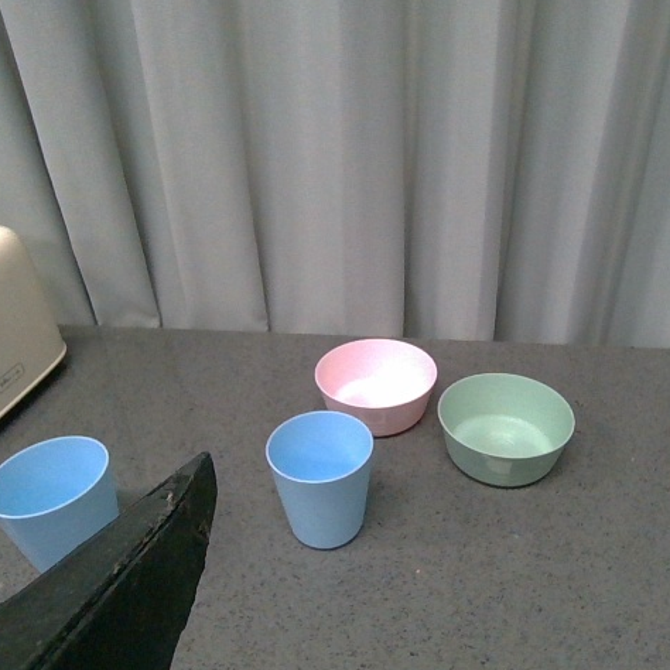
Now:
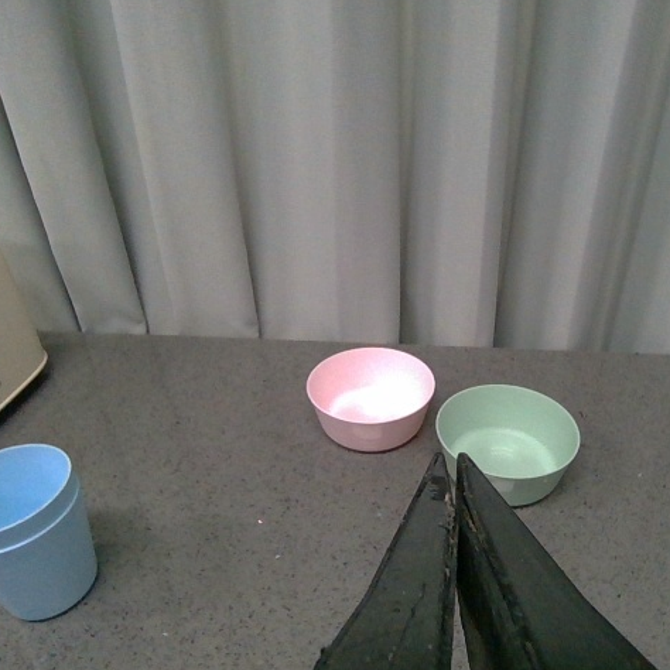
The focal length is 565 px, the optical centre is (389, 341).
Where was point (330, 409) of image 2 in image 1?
[337, 395]
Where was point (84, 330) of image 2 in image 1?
[100, 323]
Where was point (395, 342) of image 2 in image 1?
[399, 336]
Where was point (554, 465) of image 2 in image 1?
[549, 447]
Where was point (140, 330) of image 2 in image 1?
[154, 323]
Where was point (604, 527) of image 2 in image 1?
[597, 506]
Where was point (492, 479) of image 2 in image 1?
[491, 460]
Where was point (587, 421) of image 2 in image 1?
[583, 410]
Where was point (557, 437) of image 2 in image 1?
[553, 422]
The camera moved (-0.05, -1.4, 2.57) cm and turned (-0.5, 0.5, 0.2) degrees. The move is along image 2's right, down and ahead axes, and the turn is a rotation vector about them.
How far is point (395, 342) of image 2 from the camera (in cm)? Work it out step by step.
In image 1: (399, 336)
Lens distortion: small
With the camera's turn undone = (399, 336) rotated by (0.5, -0.5, -0.2) degrees = (394, 331)
Shift in y = 331 - 342 = -11 px
Pixels from centre = 331 - 341 = -10 px
Depth = (focal length * move down - pixels from centre * move ahead) / shift = (565 * (-1.4) - (-10) * 2.57) / (-11) = (-791 - (-25.7)) / (-11) = -765.3 / (-11) = 69.6 cm
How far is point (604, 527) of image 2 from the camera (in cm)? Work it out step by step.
In image 1: (597, 506)
Lens distortion: small
With the camera's turn undone = (597, 506) rotated by (0.5, -0.5, -0.2) degrees = (591, 499)
Shift in y = 499 - 527 = -28 px
Pixels from centre = 499 - 341 = 158 px
Depth = (focal length * move down - pixels from centre * move ahead) / shift = (565 * (-1.4) - 158 * 2.57) / (-28) = (-791 - 406.06) / (-28) = -1197.06 / (-28) = 42.8 cm
